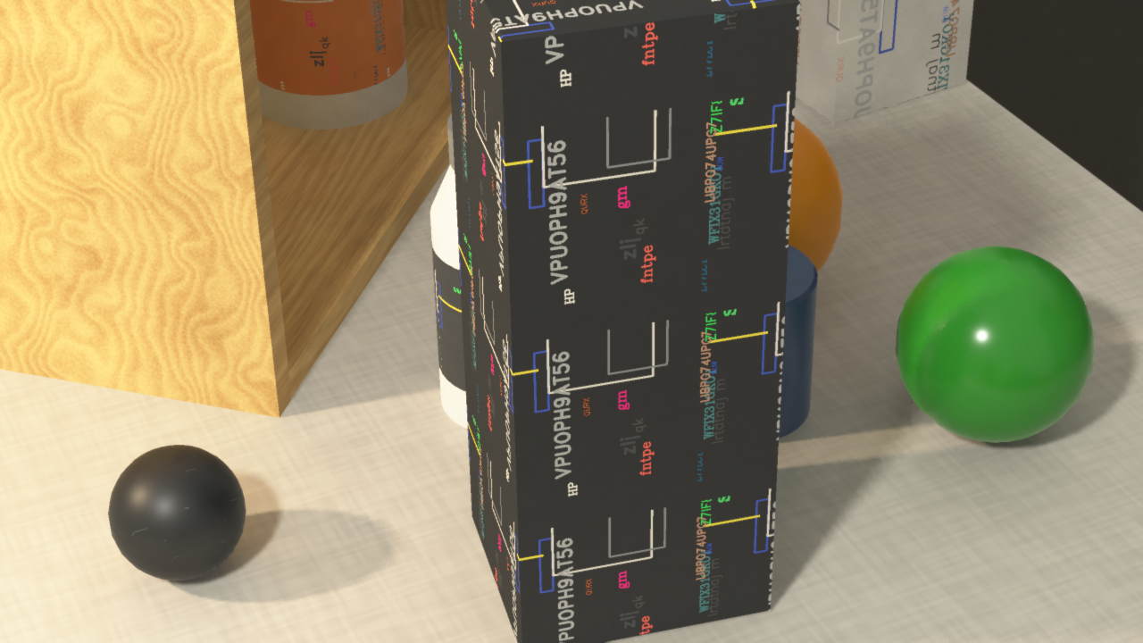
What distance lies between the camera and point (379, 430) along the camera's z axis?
0.718 meters

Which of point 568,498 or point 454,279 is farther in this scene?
point 454,279

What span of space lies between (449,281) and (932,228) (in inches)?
8.37

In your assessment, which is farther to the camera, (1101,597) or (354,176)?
(354,176)

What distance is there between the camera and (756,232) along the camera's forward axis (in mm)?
568

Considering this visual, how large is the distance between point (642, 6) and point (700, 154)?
1.65 inches

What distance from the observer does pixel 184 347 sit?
0.720 metres

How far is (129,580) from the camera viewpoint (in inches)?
25.95

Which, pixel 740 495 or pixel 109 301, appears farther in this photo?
pixel 109 301

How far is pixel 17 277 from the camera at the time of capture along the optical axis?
72.4 cm

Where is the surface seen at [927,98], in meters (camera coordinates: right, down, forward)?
(0.143, -0.090, 0.896)

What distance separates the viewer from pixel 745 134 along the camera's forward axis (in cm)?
55.0

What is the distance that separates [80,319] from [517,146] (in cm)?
24.5

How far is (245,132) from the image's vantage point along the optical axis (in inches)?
26.18

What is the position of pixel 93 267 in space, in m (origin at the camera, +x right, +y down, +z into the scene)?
(-0.153, -0.017, 0.712)

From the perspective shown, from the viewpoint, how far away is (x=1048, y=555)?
26.10 inches

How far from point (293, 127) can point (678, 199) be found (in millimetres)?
338
